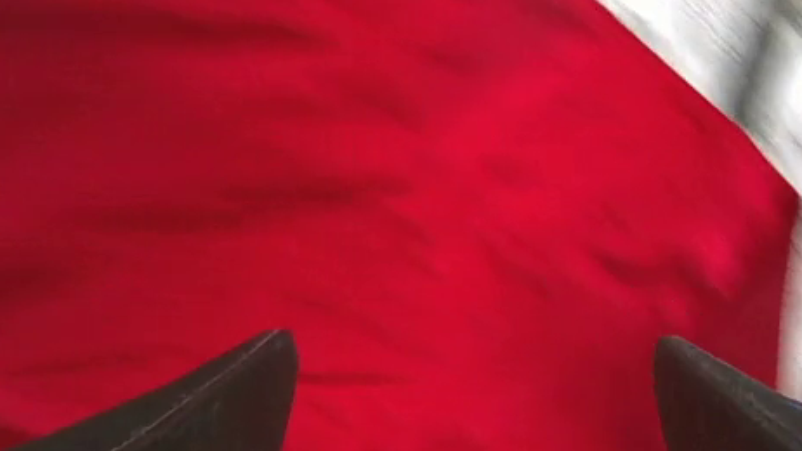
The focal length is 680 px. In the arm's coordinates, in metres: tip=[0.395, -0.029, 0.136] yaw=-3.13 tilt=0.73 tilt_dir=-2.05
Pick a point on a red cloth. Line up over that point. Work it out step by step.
Red cloth: pixel (269, 85)
Where the gripper would land: (355, 242)
Gap right in the picture ≈ -0.027 m
Gap up in the picture ≈ 0.056 m
Picture right, in the arm's axes = (cos(yaw), sin(yaw)) = (cos(-3.13), sin(-3.13)) = (-1.000, -0.012)
Picture up, in the arm's axes = (-sin(yaw), cos(yaw)) = (0.012, -1.000)
Move = gap right · picture right + gap up · picture up = -0.027 · (-1.000, -0.012) + 0.056 · (0.012, -1.000) = (0.028, -0.056) m
Goal = tip + move = (0.395, -0.029) + (0.028, -0.056) = (0.423, -0.085) m
Length of the move = √(0.028² + (-0.056)²) = 0.063 m
Already lined up (within 0.02 m)? 0.063 ≥ 0.02, so no
